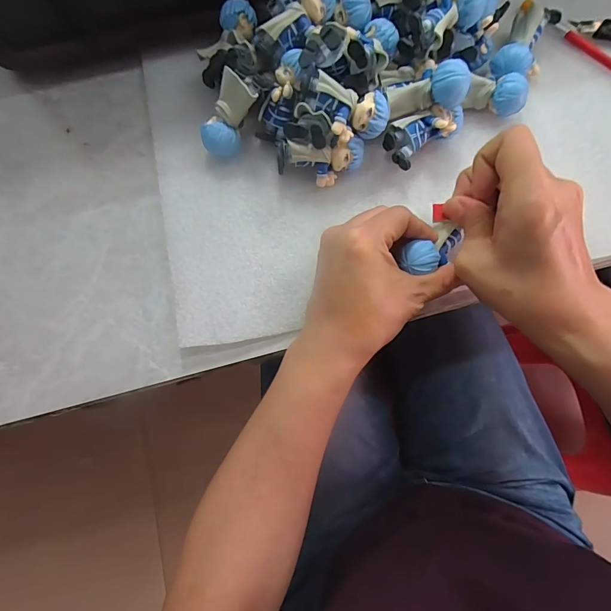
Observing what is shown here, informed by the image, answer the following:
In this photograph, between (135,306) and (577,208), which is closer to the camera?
(577,208)

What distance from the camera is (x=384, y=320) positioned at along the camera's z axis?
21.7cm

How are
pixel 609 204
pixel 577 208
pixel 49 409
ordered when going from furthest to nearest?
pixel 609 204 > pixel 49 409 > pixel 577 208

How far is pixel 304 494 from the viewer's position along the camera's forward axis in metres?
0.237

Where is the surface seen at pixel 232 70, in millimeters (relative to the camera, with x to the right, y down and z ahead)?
(-48, -154, 248)

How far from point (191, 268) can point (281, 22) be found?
175 mm

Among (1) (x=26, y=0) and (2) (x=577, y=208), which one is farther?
(1) (x=26, y=0)

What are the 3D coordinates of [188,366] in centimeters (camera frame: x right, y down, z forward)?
(-8.1, 4.2, 26.2)

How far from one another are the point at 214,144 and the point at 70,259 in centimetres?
13.7

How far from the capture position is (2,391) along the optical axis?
0.257 m

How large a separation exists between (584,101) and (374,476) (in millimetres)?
388

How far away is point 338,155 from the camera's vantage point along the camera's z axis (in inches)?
10.48

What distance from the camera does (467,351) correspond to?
0.409 m

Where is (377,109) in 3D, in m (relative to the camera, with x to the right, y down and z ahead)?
(0.048, -0.130, 0.250)

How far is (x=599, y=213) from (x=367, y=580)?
30.2 centimetres

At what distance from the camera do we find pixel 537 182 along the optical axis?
18.5 cm

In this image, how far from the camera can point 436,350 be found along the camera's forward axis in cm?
42.6

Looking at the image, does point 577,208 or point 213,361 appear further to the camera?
point 213,361

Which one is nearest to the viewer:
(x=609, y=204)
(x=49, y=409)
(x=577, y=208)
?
(x=577, y=208)

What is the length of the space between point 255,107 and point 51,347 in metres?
0.223

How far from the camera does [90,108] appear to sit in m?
0.308

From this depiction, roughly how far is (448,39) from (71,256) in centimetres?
31.1

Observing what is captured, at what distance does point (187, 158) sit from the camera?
289 mm
